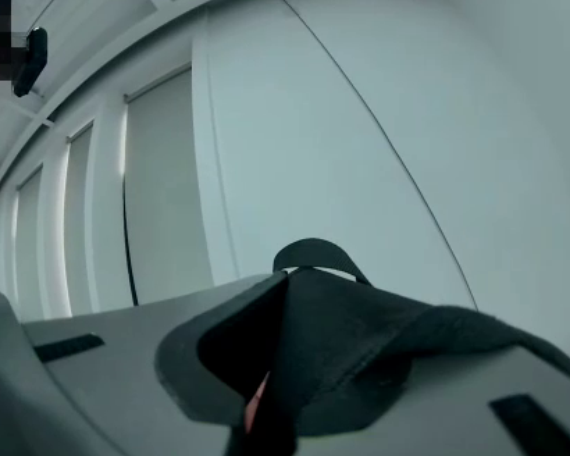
Point 326,18 and point 182,43: which one is nearer to the camera? Reply in plain English.
Answer:
Point 326,18 is the nearer one.
Point 385,252 is how far from point 326,18? No need to be exact. Reply in plain English.
Answer:
Around 110 cm, point to point.
What is the distance between the camera and point 385,252? No need to be exact. Reply in plain English.
Answer:
65 cm, roughly.
Camera-to-point 232,230 range? No need to be exact. Reply in plain English.
Answer:
Estimated at 77 cm.
From the camera, how far is point 401,106? No need to be exact. Reply in plain English.
Answer:
63 cm from the camera.
Could you estimate how far point 420,145 is from the camera? No need to be exact. Reply in plain English.
Answer:
I'd estimate 62 cm.
distance from camera to point 367,57? No need to be exact. Reply in plain English.
Answer:
66 cm from the camera.
How distant is point 182,43 from point 401,106? No need to be exact. Reply in plain English.
Answer:
I get 130 cm.
